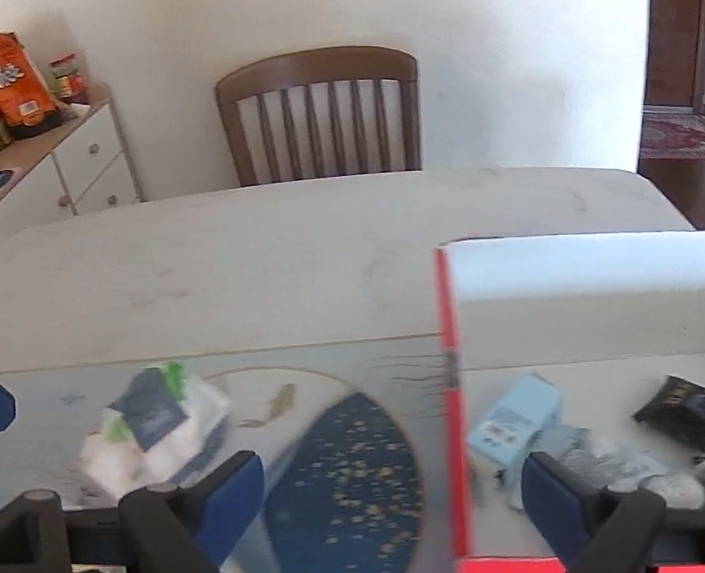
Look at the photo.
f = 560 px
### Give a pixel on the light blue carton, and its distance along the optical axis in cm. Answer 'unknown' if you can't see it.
(514, 426), 32 cm

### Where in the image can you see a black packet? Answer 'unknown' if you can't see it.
(692, 411)

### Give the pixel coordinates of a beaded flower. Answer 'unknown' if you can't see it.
unknown

